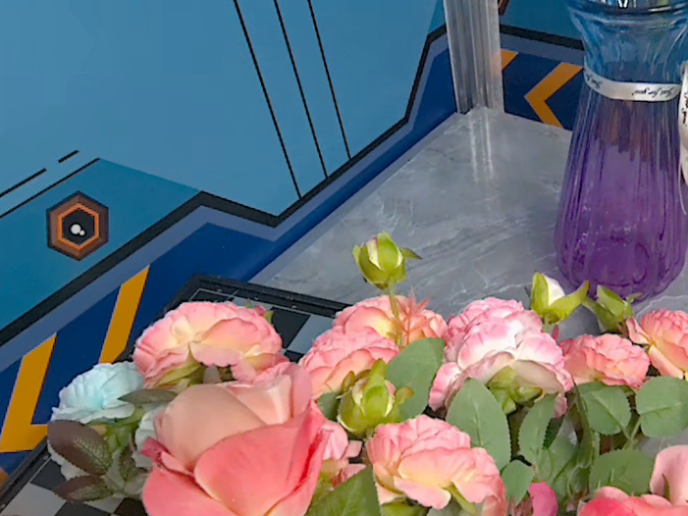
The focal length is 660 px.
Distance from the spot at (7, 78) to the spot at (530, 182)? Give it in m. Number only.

0.423

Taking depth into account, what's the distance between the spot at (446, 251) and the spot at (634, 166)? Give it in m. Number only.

0.202

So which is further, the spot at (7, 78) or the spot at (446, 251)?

spot at (446, 251)

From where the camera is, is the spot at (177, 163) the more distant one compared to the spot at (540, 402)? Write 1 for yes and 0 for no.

1

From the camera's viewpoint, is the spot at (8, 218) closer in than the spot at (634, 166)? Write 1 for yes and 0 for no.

0

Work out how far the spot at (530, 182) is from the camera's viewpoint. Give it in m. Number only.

0.647

